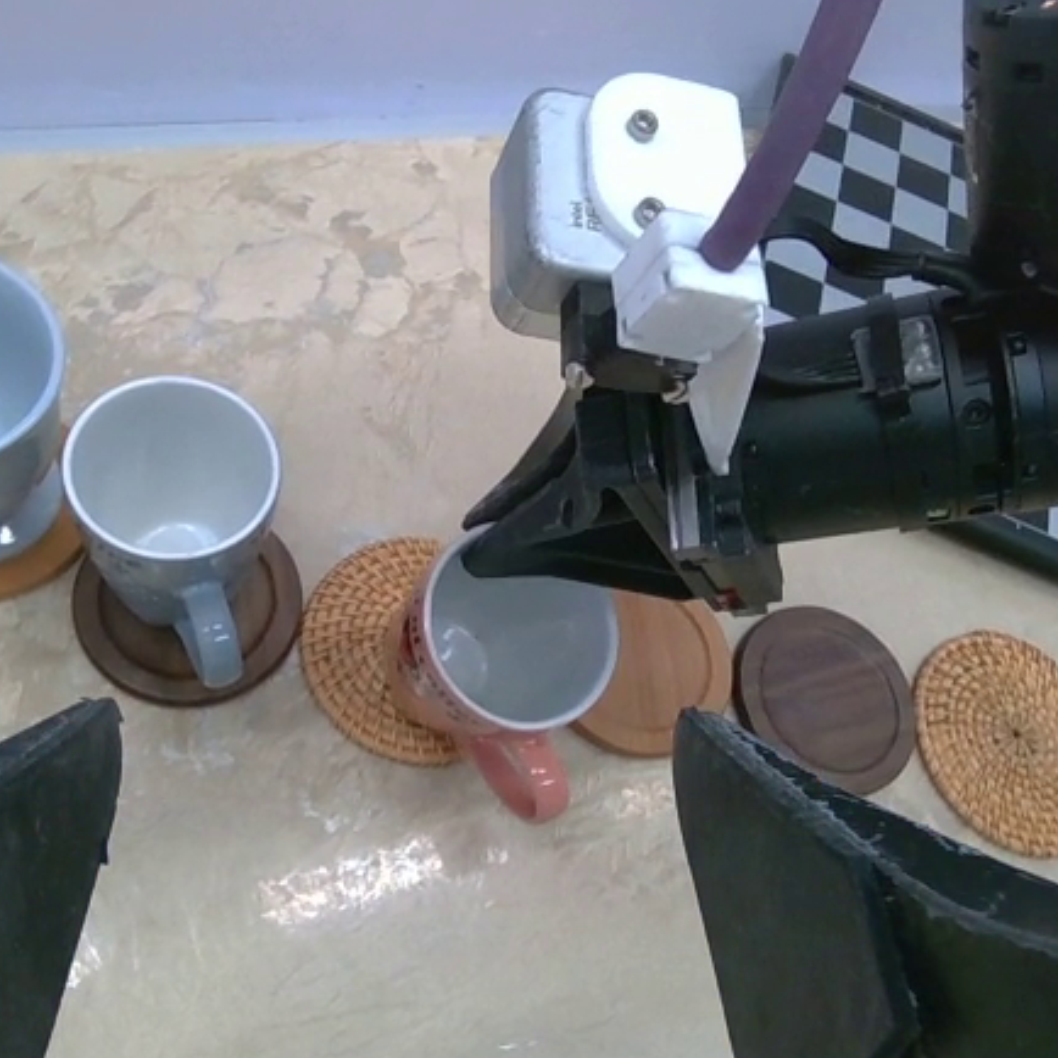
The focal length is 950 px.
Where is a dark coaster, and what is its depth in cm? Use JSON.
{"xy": [825, 695], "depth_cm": 42.7}
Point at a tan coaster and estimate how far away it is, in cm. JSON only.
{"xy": [359, 598], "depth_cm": 39.7}
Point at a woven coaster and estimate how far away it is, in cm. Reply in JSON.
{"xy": [1020, 756], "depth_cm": 43.7}
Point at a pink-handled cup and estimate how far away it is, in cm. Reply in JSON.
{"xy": [498, 661], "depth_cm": 34.1}
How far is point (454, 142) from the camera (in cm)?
53.8
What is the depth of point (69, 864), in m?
0.12
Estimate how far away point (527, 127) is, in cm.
17.1
